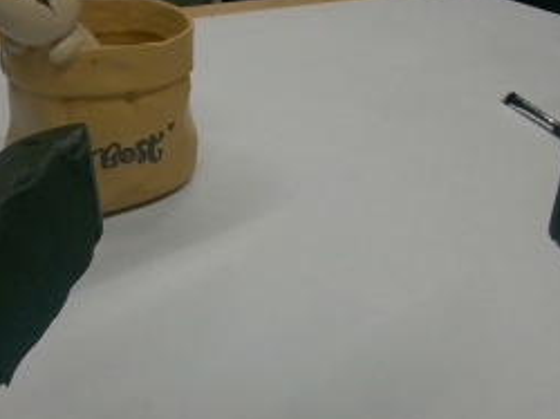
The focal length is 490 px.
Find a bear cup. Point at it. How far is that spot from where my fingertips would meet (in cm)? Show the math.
Where the fingertips would meet: pixel (334, 172), depth ≈ 11.2 cm
Bear cup: pixel (101, 97), depth ≈ 18.3 cm
Forward = object depth − fingertip depth = 18.3 − 11.2 = 7.1 cm
Right of the fingertips ≈ -8.1 cm
Down from the fingertips ≈ -2.7 cm
Straight-line distance = √(forward² + right² + down²) = √(7.1² + (-8.1)² + (-2.7)²) = 11.1 cm
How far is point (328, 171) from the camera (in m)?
0.261
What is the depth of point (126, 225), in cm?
21.0
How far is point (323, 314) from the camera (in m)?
0.179
